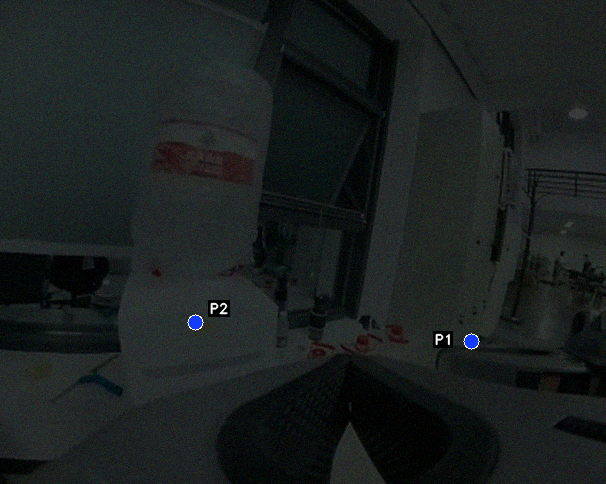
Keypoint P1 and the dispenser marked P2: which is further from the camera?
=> keypoint P1
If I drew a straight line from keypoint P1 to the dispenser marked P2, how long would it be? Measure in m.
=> 1.9
